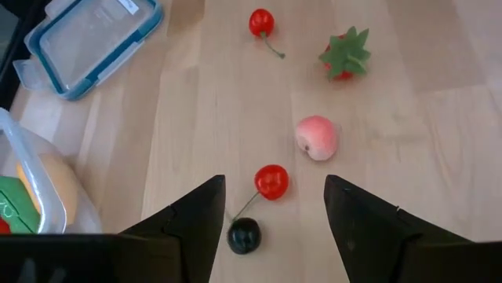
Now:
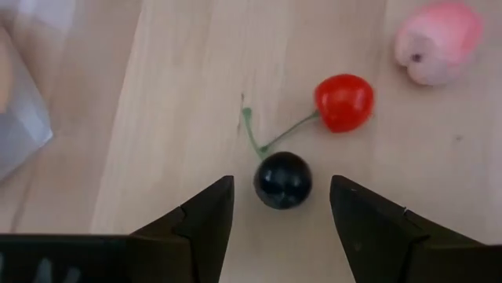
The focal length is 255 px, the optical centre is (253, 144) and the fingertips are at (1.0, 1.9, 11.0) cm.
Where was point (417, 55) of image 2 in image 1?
[306, 146]
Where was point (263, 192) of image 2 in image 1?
[232, 245]
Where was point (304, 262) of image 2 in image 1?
out of view
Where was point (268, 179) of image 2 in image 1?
[234, 237]
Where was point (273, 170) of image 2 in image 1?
[236, 230]
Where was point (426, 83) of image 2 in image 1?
[318, 160]
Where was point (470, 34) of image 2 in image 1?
[325, 132]
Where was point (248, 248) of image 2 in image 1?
out of view
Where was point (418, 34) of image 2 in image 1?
[300, 136]
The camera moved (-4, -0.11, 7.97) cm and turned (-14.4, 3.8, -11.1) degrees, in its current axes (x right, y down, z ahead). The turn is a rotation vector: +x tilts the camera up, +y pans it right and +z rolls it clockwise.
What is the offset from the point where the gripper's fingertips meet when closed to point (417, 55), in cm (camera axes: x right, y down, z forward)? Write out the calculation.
In image 1: (306, 146)
Lens distortion: small
With the camera's turn undone = (306, 146) rotated by (14.4, -3.8, 11.1) degrees = (295, 90)
Shift in x = 295 - 417 = -122 px
Pixels from centre = 295 - 253 = 42 px
Depth = (focal length * move right - pixels from centre * move ahead) / shift = (255 * (-4) - 42 * 7.97) / (-122) = (-1020 - 334.74) / (-122) = -1354.74 / (-122) = 11.1 cm
Right of the camera ≈ 7.3 cm
Down from the camera ≈ -3.9 cm
From the fingertips = (right, down, depth) - fingertips = (7.3, -3.9, 11.1) - (1.0, 1.9, 11.0) = (6.3, -5.8, 0.1) cm
Between the fingers? no
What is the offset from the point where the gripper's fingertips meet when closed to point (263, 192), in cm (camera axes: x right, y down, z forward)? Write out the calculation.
In image 1: (232, 245)
Lens distortion: small
With the camera's turn undone = (232, 245) rotated by (14.4, -3.8, 11.1) degrees = (205, 170)
Shift in x = 205 - 263 = -58 px
Pixels from centre = 205 - 253 = -48 px
Depth = (focal length * move right - pixels from centre * move ahead) / shift = (255 * (-4) - (-48) * 7.97) / (-58) = (-1020 - (-382.56)) / (-58) = -637.44 / (-58) = 11.0 cm
Right of the camera = (x - centre x) * depth / focal length = (263 - 253) * 11.0 / 255 = 0.4 cm
Down from the camera = (y - centre y) * depth / focal length = (192 - 144) * 11.0 / 255 = 2.1 cm
From the fingertips = (right, down, depth) - fingertips = (0.4, 2.1, 11.0) - (1.0, 1.9, 11.0) = (-0.6, 0.2, 0.0) cm
Between the fingers? yes
